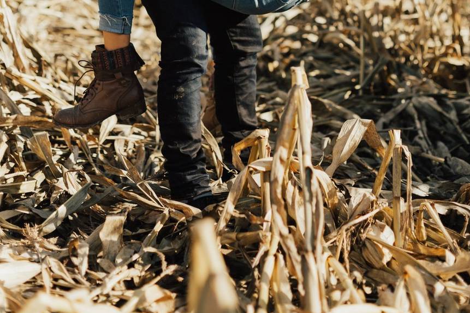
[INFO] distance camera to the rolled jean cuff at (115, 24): 2.2 m
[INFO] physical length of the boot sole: 0.3 m
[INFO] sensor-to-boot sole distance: 2.4 m
